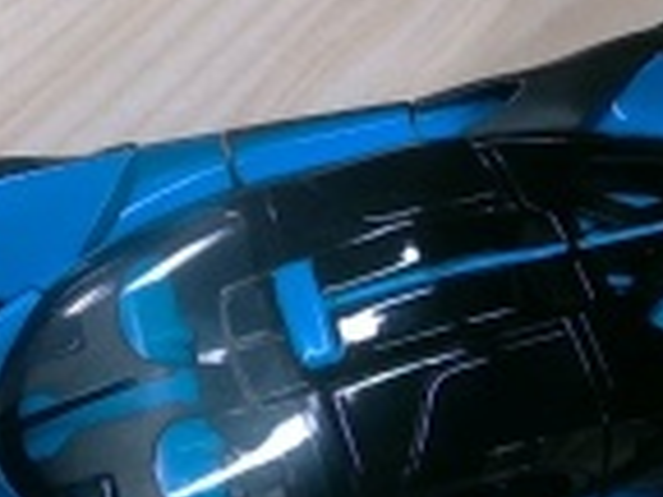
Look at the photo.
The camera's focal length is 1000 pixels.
Operator: Tell me the distance between the camera and the point at (16, 398).
Robot: Approx. 92mm.
Operator: Need to know the nearer one: the point at (439, 103) or the point at (149, 457).
Robot: The point at (149, 457).
Operator: Compute the depth of the point at (62, 476) in camera coordinates.
Robot: Approx. 88mm.
Operator: Looking at this photo, what's the depth of the point at (11, 283)?
Robot: Approx. 98mm.
Operator: What's the distance to the point at (513, 181) from the camera position?
Robot: Approx. 98mm.
Operator: Where along the depth axis is the point at (89, 200), counting from the camera?
Robot: Approx. 102mm.
Operator: How far does the point at (513, 181) sit from the point at (16, 398)?
Robot: Approx. 52mm.
